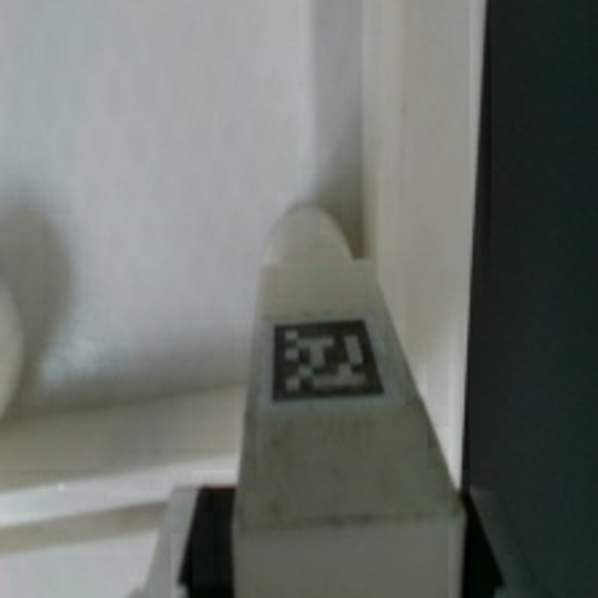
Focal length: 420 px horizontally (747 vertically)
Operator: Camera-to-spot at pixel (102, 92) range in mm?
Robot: About 132 mm.
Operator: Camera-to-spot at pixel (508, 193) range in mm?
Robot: About 146 mm.
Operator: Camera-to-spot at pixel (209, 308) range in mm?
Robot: About 147 mm.
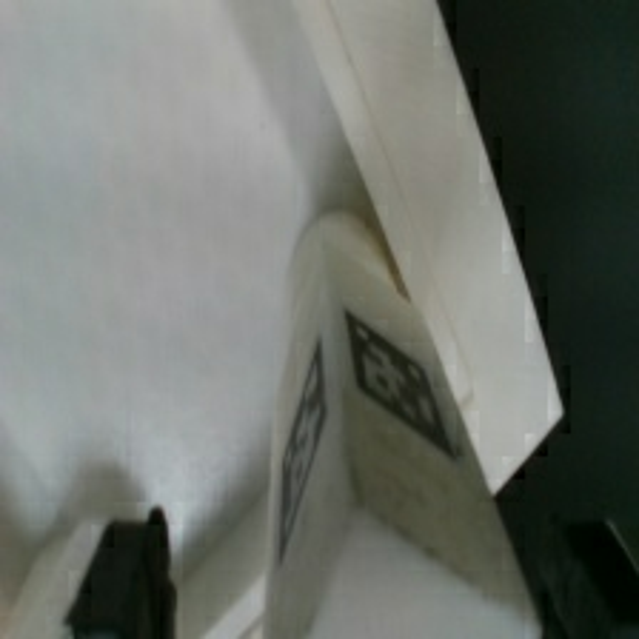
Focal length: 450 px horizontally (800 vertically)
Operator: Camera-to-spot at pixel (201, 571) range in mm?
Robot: About 164 mm.
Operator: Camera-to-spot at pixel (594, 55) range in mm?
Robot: About 139 mm.
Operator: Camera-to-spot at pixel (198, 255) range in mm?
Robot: About 142 mm.
